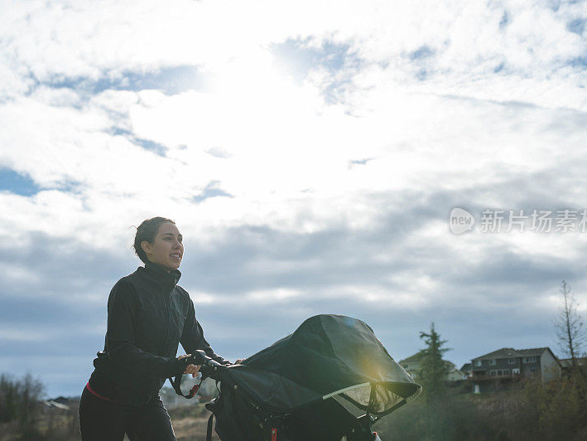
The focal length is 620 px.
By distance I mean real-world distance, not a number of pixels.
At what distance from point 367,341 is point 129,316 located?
1.49 meters

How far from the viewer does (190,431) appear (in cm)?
4952

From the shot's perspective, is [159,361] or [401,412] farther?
[401,412]

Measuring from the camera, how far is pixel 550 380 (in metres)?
38.2

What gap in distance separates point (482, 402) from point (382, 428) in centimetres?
734

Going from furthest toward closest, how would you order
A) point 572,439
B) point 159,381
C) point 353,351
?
point 572,439 > point 159,381 > point 353,351

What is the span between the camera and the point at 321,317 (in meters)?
3.51

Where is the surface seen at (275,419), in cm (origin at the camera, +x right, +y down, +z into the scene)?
(-10, 107, 336)

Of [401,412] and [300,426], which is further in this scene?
[401,412]

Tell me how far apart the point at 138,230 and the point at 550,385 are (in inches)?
1523

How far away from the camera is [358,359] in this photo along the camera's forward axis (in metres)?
3.35

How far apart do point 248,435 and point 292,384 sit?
43 cm

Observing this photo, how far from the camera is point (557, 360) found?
45.5 metres

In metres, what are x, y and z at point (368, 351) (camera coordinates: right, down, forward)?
(0.41, 0.72, 3.41)

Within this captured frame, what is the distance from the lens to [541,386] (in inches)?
1489

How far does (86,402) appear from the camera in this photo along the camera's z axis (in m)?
3.97

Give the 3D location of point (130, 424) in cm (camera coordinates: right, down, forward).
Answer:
(-105, 130, 401)

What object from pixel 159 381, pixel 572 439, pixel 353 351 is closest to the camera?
pixel 353 351

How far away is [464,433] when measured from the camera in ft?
129

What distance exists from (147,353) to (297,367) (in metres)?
0.95

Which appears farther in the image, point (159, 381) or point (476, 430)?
point (476, 430)

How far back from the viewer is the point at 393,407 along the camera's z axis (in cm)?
370

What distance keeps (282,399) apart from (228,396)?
44 cm
